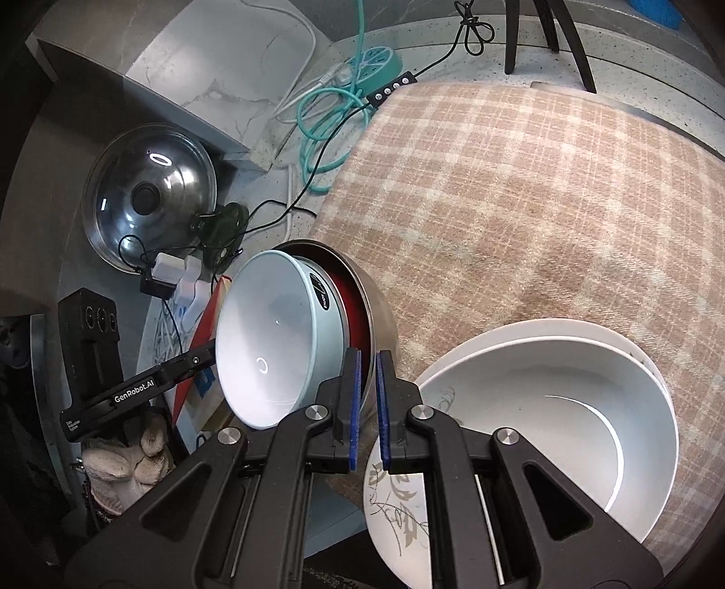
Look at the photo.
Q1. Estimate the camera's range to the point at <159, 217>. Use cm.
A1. 42.5

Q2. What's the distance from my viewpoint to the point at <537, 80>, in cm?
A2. 21.1

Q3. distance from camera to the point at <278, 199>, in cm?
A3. 39.4

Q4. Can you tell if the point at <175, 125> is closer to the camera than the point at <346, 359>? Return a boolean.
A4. false

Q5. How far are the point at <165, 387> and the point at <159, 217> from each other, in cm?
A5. 43.5

